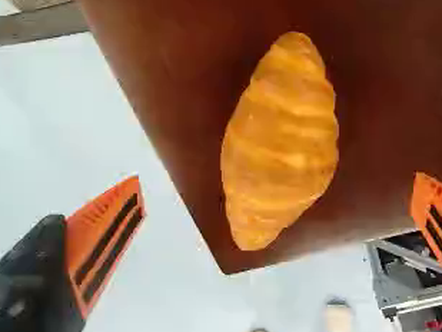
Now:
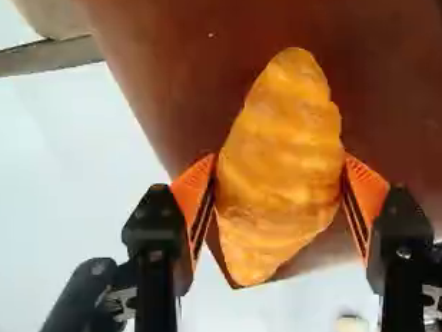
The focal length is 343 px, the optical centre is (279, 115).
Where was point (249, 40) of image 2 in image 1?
[247, 0]
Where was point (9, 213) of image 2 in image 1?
out of view
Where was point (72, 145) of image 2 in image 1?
[54, 129]
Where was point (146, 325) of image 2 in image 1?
on the gripper
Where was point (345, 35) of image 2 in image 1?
out of view
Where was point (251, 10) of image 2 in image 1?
out of view
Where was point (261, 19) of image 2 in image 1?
out of view
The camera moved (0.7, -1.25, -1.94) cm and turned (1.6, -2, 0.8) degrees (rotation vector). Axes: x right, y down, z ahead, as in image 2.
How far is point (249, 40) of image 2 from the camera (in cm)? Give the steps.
Same point in image 1: (247, 0)
Lens distortion: small
With the camera's turn undone = (247, 0) rotated by (-1.6, 2, -0.8) degrees = (258, 11)
Shift in y = 11 - 40 = -29 px
Pixels from centre = 11 - 115 = -104 px
Depth = (focal length * move down - pixels from centre * move ahead) / shift = (343 * (-1.25) - (-104) * (-1.94)) / (-29) = (-428.75 - 201.76) / (-29) = -630.51 / (-29) = 21.7 cm
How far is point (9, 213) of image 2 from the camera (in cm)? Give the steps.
Same point in image 1: out of view, so can't triangulate
Depth ~ 127.2 cm
